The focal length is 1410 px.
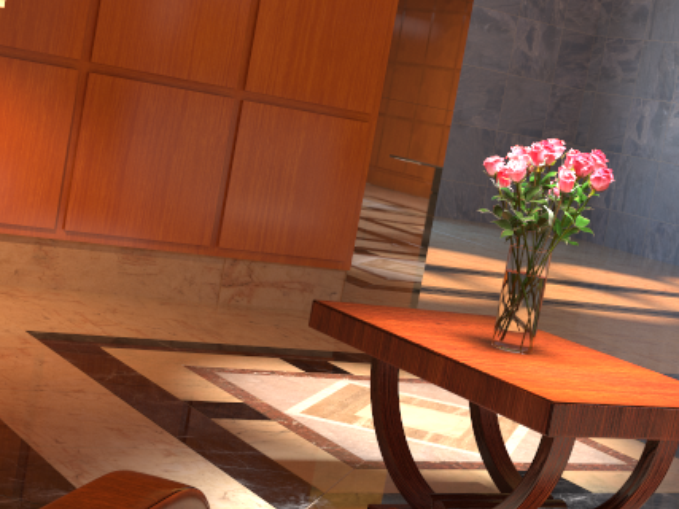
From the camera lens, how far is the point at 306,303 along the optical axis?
7580 millimetres

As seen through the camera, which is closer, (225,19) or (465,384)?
(465,384)

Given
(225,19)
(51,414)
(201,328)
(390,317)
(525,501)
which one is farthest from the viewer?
(225,19)

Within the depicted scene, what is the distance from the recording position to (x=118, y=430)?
4450 mm

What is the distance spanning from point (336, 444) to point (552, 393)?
1529 mm

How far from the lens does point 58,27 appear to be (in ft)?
21.7

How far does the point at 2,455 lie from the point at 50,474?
189 millimetres

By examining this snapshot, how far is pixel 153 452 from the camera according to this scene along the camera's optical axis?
168 inches

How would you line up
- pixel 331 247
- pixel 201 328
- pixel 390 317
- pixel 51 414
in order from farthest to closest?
pixel 331 247, pixel 201 328, pixel 51 414, pixel 390 317

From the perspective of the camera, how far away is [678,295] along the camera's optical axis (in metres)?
12.3

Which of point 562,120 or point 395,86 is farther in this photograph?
point 562,120

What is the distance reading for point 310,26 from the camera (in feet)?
23.8

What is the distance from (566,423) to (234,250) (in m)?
4.20

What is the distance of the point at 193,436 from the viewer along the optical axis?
4.52m

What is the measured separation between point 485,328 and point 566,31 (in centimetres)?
1370

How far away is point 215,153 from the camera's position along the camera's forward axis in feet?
23.3

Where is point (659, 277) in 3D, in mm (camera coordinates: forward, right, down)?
(13847, 3188, 229)

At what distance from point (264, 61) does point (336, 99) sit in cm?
46

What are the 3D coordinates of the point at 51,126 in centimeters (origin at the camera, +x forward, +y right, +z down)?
(669, -132, -59)

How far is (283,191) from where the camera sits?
24.1 ft

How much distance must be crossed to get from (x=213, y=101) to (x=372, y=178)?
1.04m

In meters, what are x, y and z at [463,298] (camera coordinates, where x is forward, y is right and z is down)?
(9.33, 0.83, 0.29)

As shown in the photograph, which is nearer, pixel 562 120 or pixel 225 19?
pixel 225 19
